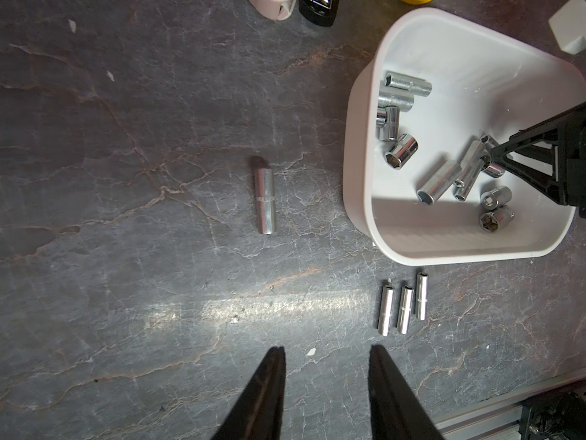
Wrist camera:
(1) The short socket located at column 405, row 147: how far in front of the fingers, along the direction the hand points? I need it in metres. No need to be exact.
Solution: Approximately 0.16 metres
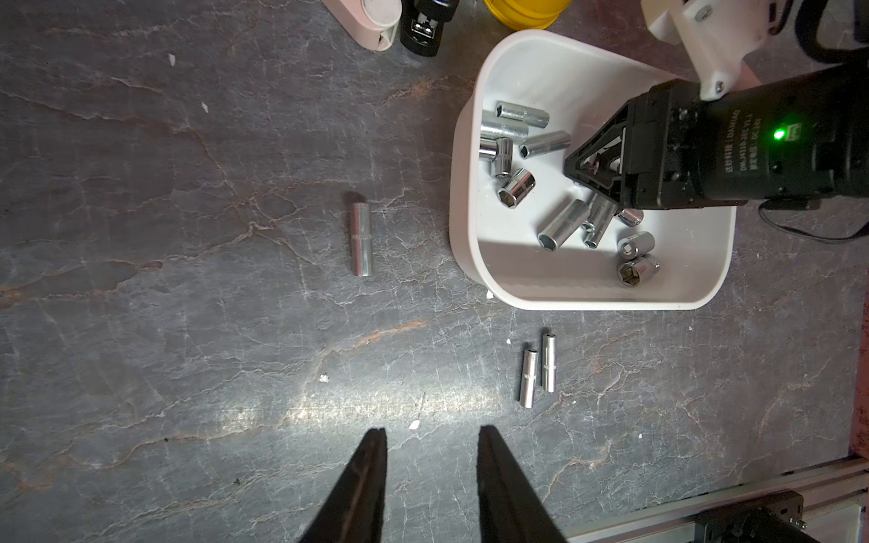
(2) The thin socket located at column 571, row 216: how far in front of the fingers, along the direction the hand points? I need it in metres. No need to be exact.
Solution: Approximately 0.19 metres
